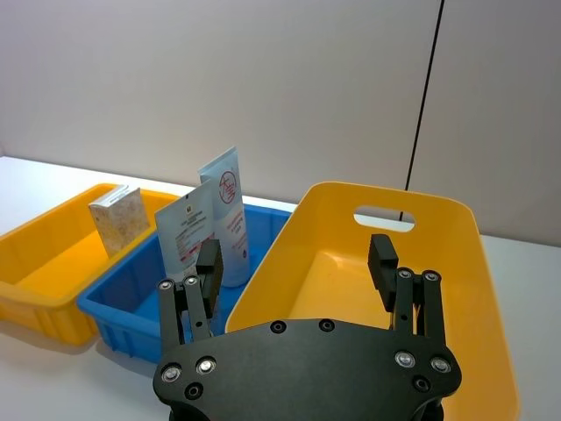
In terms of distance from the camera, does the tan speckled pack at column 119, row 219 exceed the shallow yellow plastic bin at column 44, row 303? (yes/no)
Yes

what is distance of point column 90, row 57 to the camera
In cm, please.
Approximately 64.2 cm

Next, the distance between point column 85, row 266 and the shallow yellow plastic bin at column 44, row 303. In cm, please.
Approximately 15.8 cm

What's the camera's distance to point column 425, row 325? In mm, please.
Approximately 137 mm

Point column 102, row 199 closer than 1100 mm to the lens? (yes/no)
Yes

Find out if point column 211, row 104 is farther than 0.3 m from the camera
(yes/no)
Yes

